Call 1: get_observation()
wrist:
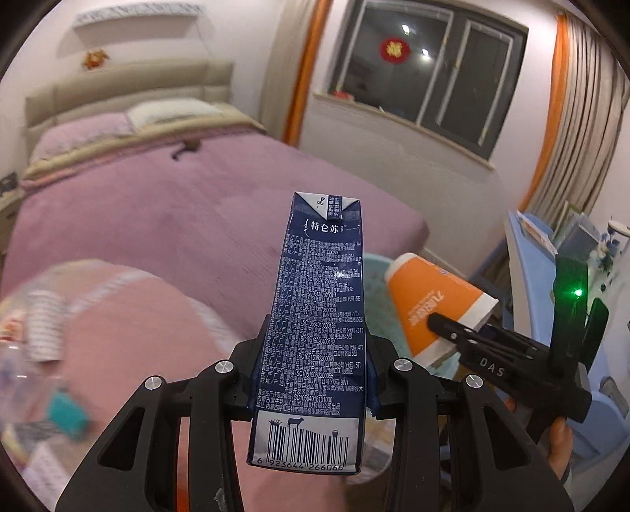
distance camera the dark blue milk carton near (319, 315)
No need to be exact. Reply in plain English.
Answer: The estimated depth of the dark blue milk carton near (319, 315) from the camera is 10 centimetres.
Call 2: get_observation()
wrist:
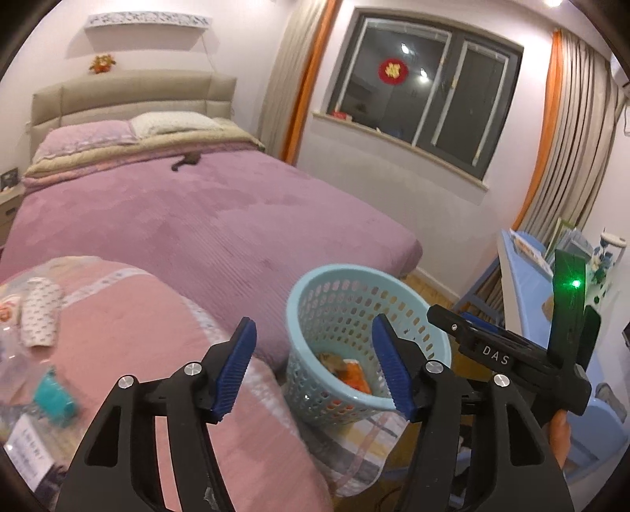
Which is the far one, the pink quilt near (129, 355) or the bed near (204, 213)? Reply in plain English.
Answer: Comparing the bed near (204, 213) and the pink quilt near (129, 355), the more distant object is the bed.
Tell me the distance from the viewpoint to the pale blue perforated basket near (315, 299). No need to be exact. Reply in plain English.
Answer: The scene depth at the pale blue perforated basket near (315, 299) is 40 centimetres.
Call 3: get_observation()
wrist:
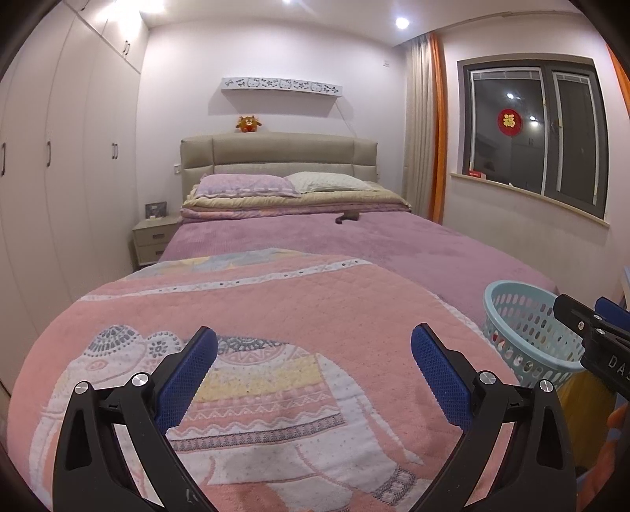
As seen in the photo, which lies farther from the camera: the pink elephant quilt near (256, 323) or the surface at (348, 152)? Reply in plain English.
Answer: Measured from the camera, the farther of the pink elephant quilt near (256, 323) and the surface at (348, 152) is the surface at (348, 152).
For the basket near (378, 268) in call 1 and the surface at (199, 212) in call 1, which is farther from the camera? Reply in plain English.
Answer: Measured from the camera, the farther of the basket near (378, 268) in call 1 and the surface at (199, 212) in call 1 is the surface at (199, 212) in call 1.
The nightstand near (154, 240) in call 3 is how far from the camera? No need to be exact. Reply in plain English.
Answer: Looking through the camera, the nightstand near (154, 240) in call 3 is about 169 centimetres away.
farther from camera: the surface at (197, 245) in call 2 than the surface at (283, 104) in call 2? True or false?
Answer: false
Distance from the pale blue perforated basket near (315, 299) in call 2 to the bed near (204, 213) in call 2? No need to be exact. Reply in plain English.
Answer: The distance of the bed near (204, 213) in call 2 from the pale blue perforated basket near (315, 299) in call 2 is about 58 centimetres.
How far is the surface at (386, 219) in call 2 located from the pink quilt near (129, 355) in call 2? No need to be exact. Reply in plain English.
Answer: The real-world distance between the surface at (386, 219) in call 2 and the pink quilt near (129, 355) in call 2 is approximately 120 centimetres.
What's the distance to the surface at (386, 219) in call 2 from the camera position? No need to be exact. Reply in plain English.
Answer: From the lens, the surface at (386, 219) in call 2 is about 120 centimetres away.
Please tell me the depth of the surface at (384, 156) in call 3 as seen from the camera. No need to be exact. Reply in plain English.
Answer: The distance between the camera and the surface at (384, 156) in call 3 comes out to 250 centimetres.
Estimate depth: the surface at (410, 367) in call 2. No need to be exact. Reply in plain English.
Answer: From the lens, the surface at (410, 367) in call 2 is about 8 centimetres away.
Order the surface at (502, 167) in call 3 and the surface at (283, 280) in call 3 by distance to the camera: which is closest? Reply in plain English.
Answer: Of the two, the surface at (502, 167) in call 3 and the surface at (283, 280) in call 3, the one nearest the camera is the surface at (283, 280) in call 3.
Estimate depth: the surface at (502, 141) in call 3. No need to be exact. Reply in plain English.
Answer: The estimated depth of the surface at (502, 141) in call 3 from the camera is 146 centimetres.
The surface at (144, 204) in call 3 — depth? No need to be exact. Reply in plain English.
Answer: The distance between the camera and the surface at (144, 204) in call 3 comes out to 186 centimetres.
